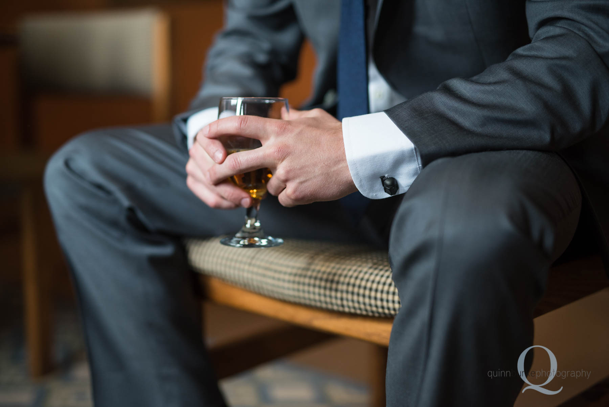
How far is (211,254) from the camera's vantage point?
0.81 metres

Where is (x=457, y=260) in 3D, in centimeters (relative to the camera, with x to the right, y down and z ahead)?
(12, 4, 43)

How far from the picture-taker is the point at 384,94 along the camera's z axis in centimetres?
82

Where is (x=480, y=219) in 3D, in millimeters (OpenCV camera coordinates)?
(134, 12, 425)

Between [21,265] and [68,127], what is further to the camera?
[68,127]

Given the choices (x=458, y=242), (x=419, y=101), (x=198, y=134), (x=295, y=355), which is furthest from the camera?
(x=295, y=355)

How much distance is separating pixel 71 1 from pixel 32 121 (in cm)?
217

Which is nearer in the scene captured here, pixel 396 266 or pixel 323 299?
pixel 396 266

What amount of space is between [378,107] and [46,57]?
1.31m

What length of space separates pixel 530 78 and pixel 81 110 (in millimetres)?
2496

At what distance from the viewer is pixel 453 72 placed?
698 millimetres

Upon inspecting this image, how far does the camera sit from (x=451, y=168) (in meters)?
0.47

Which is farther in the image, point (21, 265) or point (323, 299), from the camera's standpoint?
point (21, 265)

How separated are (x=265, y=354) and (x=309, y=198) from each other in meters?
0.52

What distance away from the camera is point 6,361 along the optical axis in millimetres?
1447

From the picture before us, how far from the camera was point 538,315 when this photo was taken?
0.54 meters

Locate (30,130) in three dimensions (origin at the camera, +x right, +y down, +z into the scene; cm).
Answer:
(-88, -23, 179)

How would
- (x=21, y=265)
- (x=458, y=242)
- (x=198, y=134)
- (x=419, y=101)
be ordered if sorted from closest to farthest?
(x=458, y=242), (x=419, y=101), (x=198, y=134), (x=21, y=265)

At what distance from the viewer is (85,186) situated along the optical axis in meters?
0.80

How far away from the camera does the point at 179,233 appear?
2.73ft

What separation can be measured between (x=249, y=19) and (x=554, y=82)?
0.64 m

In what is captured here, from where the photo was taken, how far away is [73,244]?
81 cm

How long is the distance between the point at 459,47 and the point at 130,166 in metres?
0.48
